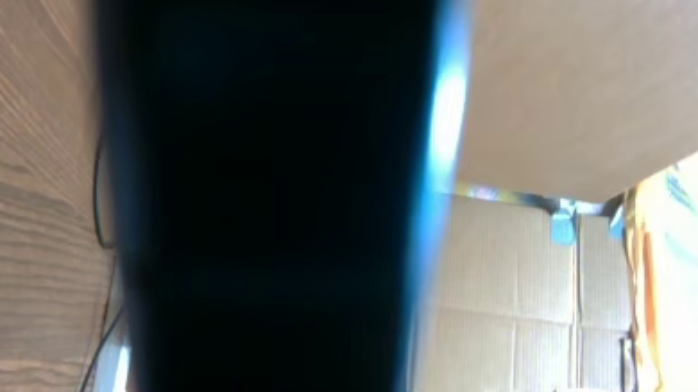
- 3000 mm: is the point at <552, 265> farther than that from the camera?
- no
- quick q: the point at <675, 314> under 2100 mm from the cam?
- yes
- Straight-line distance, the point at <557, 169> to the point at <697, 303> (millimeters)?
- 432 mm
- Camera distance of the point at <557, 169> (millimeters)?
- 1020 mm
